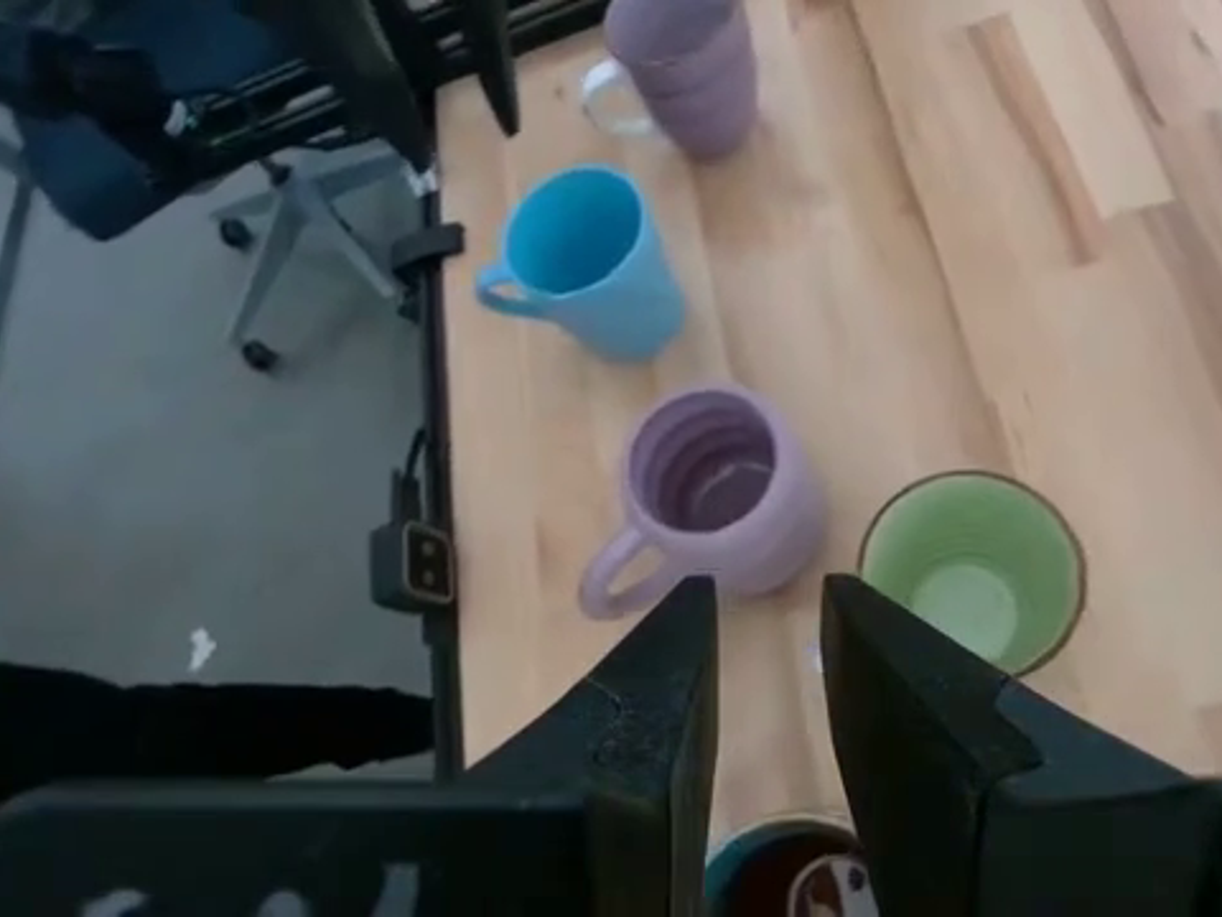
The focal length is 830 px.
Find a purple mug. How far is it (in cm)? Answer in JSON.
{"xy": [681, 39], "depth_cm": 51.5}
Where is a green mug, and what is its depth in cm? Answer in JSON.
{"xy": [968, 556], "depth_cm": 40.7}
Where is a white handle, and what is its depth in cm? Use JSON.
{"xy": [630, 126], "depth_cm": 55.4}
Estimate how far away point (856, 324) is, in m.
0.502
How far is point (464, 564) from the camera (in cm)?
52.3
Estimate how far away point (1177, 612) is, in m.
0.398
